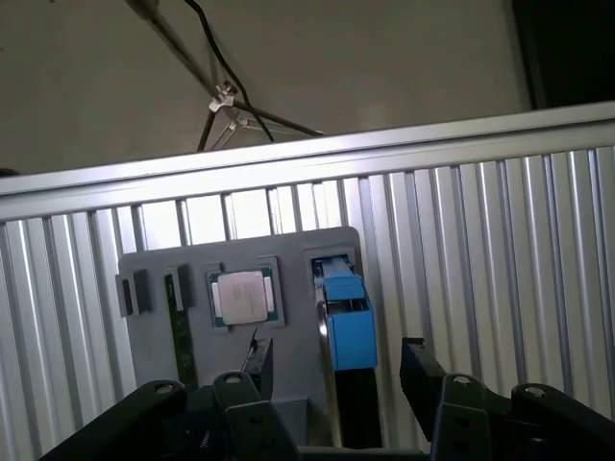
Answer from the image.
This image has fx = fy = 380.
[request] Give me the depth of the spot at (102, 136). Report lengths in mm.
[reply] 1148 millimetres
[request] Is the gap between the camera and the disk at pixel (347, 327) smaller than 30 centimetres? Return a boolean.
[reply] true
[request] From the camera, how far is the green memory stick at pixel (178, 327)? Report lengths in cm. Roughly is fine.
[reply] 31 centimetres
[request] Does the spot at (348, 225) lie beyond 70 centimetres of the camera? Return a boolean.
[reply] false
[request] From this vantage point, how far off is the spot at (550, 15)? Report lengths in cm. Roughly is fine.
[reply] 105 centimetres
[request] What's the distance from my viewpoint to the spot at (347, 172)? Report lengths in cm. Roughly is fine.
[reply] 34 centimetres
